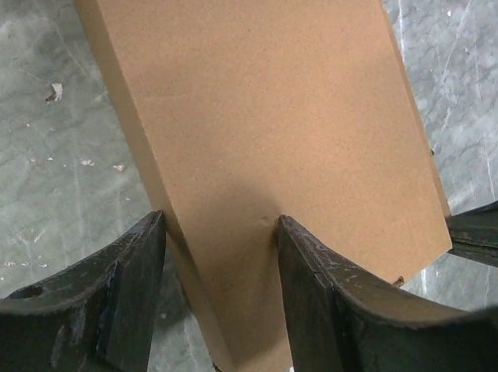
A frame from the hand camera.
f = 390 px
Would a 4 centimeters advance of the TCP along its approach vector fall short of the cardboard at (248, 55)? Yes
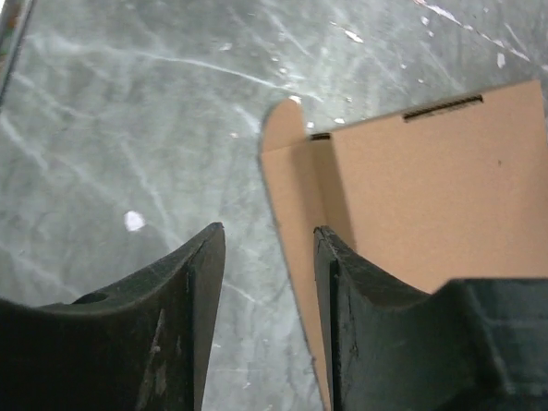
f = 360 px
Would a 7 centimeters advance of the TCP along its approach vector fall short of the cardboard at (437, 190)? No
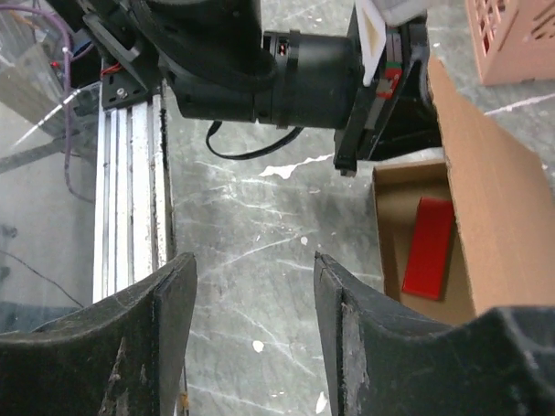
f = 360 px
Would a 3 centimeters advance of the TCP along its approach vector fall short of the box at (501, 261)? No
